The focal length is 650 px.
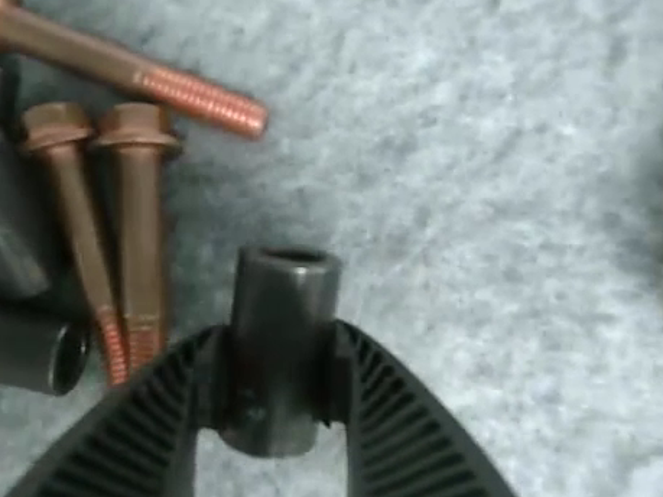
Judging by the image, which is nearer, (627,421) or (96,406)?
(96,406)

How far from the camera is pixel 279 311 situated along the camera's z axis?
0.114m

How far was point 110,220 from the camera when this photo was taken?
14.2cm

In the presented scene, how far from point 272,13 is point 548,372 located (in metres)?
0.100

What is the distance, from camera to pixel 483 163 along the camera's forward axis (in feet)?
0.469

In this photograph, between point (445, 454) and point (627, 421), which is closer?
point (445, 454)

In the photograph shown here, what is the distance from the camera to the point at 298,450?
0.120 m

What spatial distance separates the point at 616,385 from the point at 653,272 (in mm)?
25

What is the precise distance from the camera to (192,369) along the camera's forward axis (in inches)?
4.32

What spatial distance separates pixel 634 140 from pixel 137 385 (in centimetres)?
11.2

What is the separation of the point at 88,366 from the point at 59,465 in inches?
2.56

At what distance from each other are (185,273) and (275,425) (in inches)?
1.76

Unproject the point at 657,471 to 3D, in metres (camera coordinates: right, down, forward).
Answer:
(0.067, 0.046, 0.139)

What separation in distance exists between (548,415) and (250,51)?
0.103 metres

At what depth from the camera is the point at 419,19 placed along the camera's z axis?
145 mm

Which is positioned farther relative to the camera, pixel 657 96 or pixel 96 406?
pixel 657 96

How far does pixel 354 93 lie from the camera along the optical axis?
0.145 m

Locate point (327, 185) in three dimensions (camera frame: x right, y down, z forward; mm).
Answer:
(-1, -14, 145)

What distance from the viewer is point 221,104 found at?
0.450ft

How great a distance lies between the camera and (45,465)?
0.279 ft

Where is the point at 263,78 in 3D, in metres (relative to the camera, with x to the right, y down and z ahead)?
(-0.015, -0.039, 0.146)
